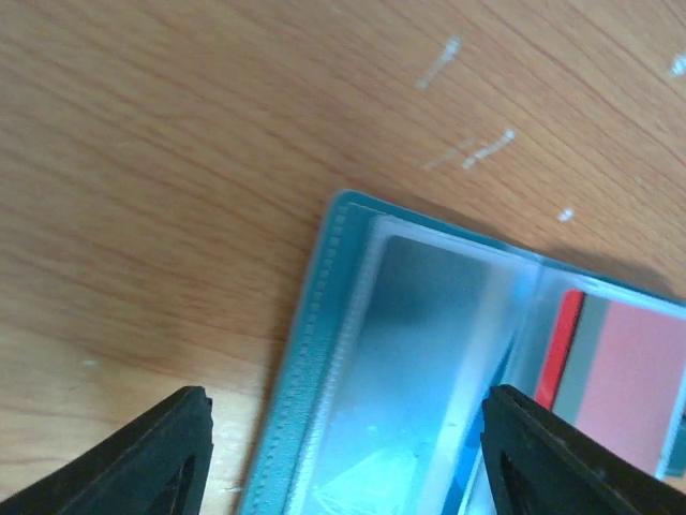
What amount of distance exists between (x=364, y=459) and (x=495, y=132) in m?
0.10

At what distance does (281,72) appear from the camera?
10.8 cm

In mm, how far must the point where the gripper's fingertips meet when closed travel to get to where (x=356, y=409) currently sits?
22

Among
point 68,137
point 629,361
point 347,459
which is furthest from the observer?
point 629,361

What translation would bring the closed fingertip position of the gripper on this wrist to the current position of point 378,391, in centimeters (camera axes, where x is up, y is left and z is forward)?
(-0.2, -1.0, 2.2)

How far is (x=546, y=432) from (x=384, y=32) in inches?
4.09

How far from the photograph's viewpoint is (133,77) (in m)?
0.10

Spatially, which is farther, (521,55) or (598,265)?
(598,265)

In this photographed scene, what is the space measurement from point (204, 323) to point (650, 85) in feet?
0.55

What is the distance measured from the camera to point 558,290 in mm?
127

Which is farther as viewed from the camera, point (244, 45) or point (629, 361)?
point (629, 361)

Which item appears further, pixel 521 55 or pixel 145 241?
pixel 521 55

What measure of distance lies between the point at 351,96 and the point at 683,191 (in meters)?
0.13

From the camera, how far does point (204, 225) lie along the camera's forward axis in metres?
0.11

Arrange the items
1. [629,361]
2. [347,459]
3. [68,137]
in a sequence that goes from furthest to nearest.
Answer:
[629,361] → [347,459] → [68,137]

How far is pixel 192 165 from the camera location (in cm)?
10.4

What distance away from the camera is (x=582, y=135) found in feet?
0.46

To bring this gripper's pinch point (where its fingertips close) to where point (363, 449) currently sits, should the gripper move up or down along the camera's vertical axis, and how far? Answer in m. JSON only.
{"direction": "down", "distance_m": 0.019}

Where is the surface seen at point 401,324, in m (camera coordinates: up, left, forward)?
(-0.018, -0.017, 0.116)

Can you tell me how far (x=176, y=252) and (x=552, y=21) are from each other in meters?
0.13

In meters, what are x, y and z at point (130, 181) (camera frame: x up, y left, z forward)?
(0.019, 0.051, 0.101)

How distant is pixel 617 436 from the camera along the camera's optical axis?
0.14 m

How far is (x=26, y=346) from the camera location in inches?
3.87

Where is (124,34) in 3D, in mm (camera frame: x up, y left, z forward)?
(52, 50, 96)

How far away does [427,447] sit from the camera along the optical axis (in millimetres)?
125

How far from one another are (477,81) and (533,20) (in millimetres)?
27

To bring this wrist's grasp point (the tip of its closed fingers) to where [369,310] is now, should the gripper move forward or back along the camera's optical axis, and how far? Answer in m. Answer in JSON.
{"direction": "forward", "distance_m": 0.017}
